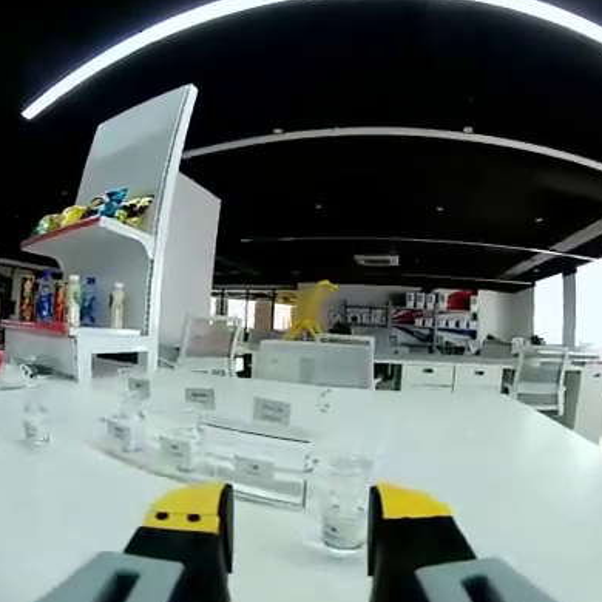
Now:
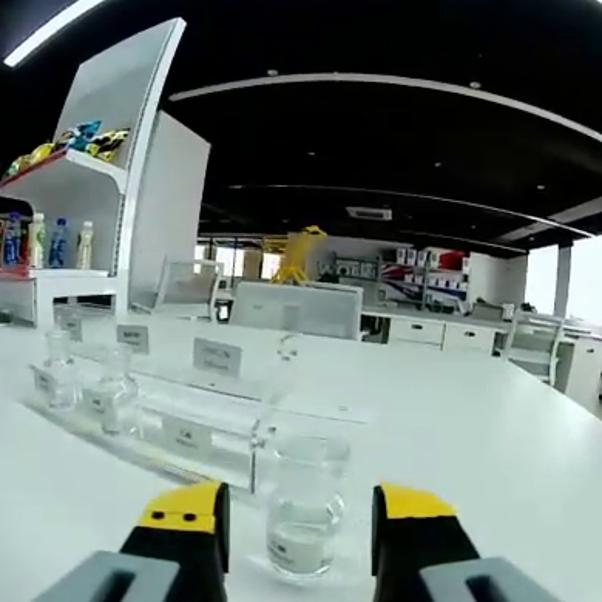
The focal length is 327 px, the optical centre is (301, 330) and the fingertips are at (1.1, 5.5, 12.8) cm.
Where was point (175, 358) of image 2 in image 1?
[235, 412]
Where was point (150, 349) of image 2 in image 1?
[216, 406]
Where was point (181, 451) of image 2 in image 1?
[249, 480]
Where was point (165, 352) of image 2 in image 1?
[230, 408]
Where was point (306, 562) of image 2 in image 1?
[351, 537]
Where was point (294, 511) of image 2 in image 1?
[340, 504]
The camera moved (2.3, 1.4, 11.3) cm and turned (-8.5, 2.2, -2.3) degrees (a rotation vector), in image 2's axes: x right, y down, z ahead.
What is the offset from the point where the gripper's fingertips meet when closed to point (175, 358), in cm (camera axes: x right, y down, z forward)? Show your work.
Match in image 1: (235, 412)
Lens distortion: too large to triangulate
Estimated depth ~ 29.7 cm
Right of the camera ~ -12.2 cm
Down from the camera ~ 2.7 cm
Offset = (right, down, depth) - fingertips = (-12.2, 2.7, 29.7) - (1.1, 5.5, 12.8) = (-13.3, -2.8, 16.9) cm
Between the fingers? no
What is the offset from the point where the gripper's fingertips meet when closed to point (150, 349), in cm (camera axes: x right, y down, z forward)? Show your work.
Match in image 1: (216, 406)
Lens distortion: too large to triangulate
Estimated depth ~ 30.5 cm
Right of the camera ~ -15.3 cm
Down from the camera ~ 1.9 cm
Offset = (right, down, depth) - fingertips = (-15.3, 1.9, 30.5) - (1.1, 5.5, 12.8) = (-16.4, -3.6, 17.7) cm
Between the fingers? no
